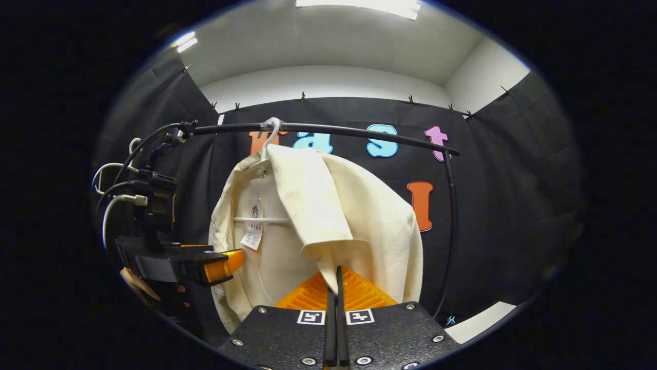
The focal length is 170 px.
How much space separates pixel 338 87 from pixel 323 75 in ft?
1.113

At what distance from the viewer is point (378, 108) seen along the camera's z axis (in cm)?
104.6

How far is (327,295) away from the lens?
3.50 inches

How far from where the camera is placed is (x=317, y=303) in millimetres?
79

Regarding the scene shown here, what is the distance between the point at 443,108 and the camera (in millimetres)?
1011

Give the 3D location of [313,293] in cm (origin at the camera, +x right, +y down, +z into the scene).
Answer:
(-1.1, 8.3, 9.3)

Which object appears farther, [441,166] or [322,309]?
[441,166]

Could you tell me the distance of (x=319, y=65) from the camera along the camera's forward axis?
1.633 meters

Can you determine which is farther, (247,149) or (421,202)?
(247,149)

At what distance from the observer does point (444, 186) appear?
2.746ft

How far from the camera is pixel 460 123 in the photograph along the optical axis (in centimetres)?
95.3

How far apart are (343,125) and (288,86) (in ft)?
3.253

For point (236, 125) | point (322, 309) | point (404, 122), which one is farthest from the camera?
point (404, 122)

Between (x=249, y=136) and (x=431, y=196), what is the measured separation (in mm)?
1319

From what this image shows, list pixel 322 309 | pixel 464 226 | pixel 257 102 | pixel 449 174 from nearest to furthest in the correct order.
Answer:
pixel 322 309
pixel 449 174
pixel 464 226
pixel 257 102

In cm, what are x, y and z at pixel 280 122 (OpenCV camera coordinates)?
(-9.2, -14.1, 27.6)

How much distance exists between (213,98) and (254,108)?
1.063 metres

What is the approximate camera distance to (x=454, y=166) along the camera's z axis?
34.23 inches

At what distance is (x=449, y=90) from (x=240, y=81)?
10.153 feet

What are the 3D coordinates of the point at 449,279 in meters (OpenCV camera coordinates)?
(0.297, 0.255, 0.265)

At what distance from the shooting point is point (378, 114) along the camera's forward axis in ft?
3.360

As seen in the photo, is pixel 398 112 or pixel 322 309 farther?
pixel 398 112

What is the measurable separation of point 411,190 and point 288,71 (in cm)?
200.2
